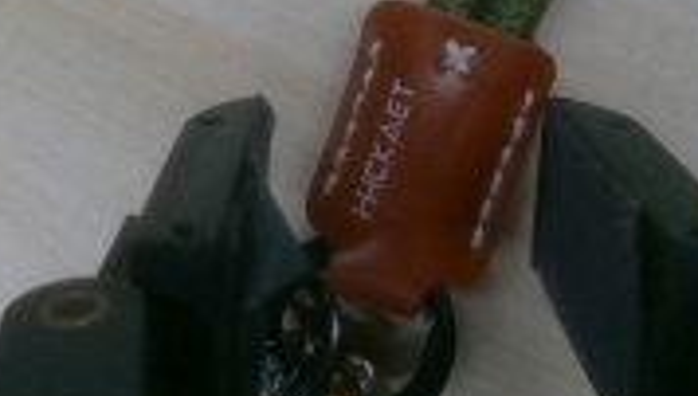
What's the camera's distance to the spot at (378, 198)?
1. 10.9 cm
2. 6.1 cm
1
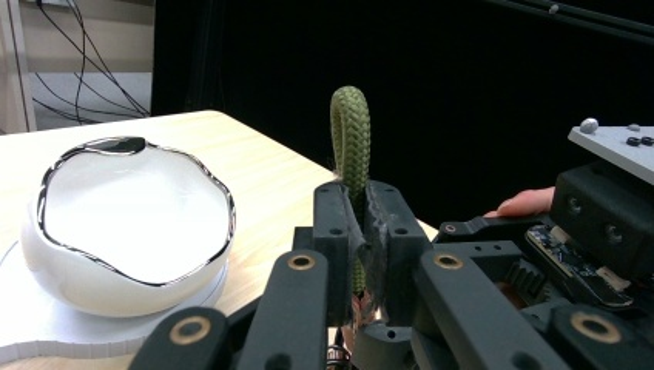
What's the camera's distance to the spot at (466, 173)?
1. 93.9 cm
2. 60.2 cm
1
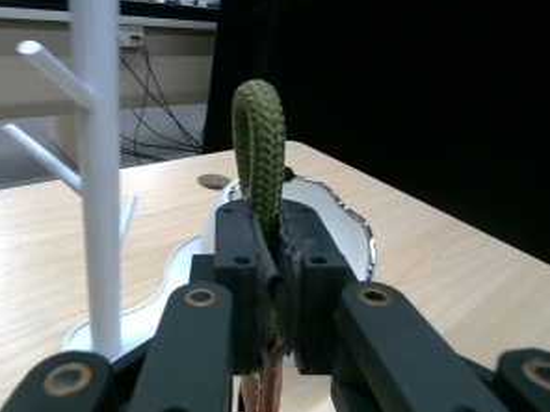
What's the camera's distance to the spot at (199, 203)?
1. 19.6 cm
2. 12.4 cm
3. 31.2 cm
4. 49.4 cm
4
